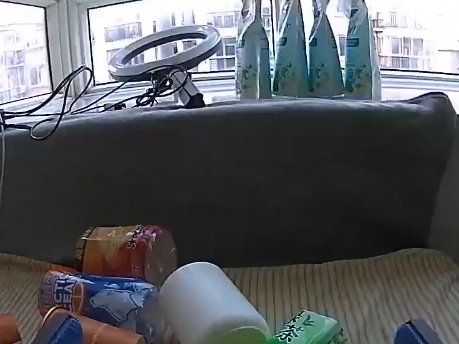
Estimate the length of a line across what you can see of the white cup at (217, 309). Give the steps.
Real span ~ 6.6 cm
Edge pixels: (175, 336), (242, 294)
Span in the image = sqrt((242 - 175)**2 + (336 - 294)**2) = 79 px
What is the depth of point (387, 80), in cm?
107.5
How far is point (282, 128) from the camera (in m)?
0.450
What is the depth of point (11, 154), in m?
0.472
